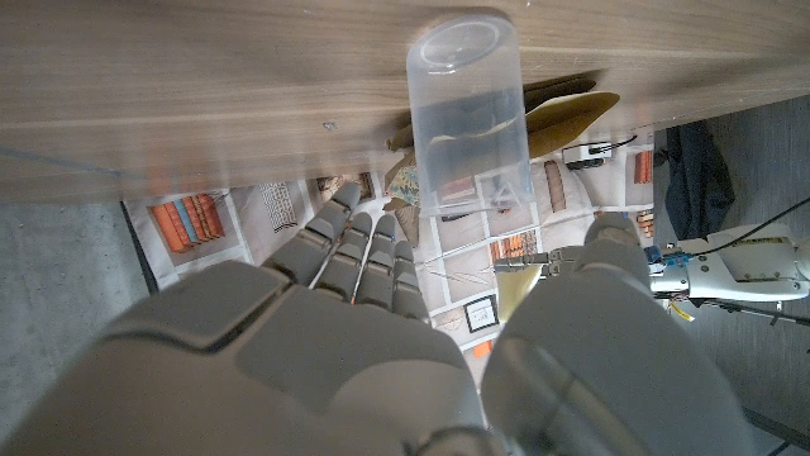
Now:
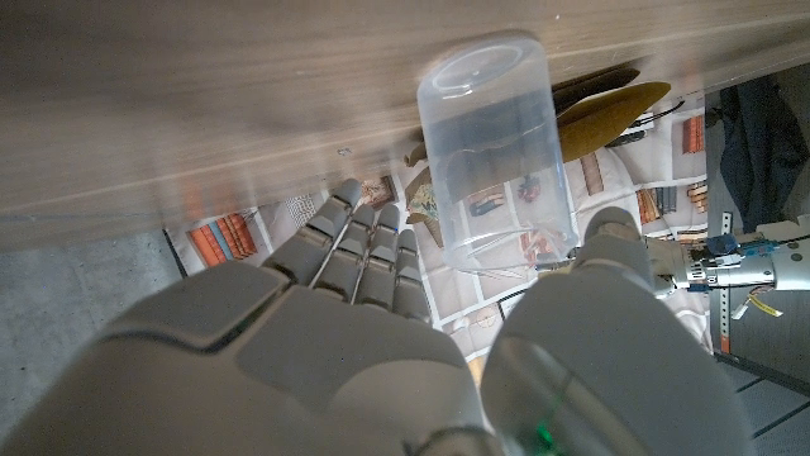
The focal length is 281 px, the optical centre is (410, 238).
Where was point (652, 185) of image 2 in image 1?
[607, 209]
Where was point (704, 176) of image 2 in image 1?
[651, 205]
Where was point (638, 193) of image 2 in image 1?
[595, 214]
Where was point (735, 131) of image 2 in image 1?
[678, 169]
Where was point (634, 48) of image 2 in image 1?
[591, 58]
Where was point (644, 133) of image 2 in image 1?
[603, 161]
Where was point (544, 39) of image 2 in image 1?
[517, 26]
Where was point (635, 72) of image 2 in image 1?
[592, 84]
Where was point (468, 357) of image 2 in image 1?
hidden
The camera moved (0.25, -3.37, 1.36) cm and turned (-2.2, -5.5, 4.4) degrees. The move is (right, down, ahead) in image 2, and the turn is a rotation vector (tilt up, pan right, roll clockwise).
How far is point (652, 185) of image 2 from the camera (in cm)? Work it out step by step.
Same point in image 1: (607, 209)
Lens distortion: small
Without the rotation = (607, 209) rotated by (2.2, 5.5, -4.4) degrees = (648, 178)
Shift in y = 178 - 185 = -7 px, too small to triangulate
Estimated depth: about 96.7 cm
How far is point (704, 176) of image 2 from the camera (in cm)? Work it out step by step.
Same point in image 1: (651, 205)
Lens distortion: small
Without the rotation = (651, 205) rotated by (2.2, 5.5, -4.4) degrees = (700, 169)
Shift in y = 169 - 176 = -7 px, too small to triangulate
Estimated depth: about 93.0 cm
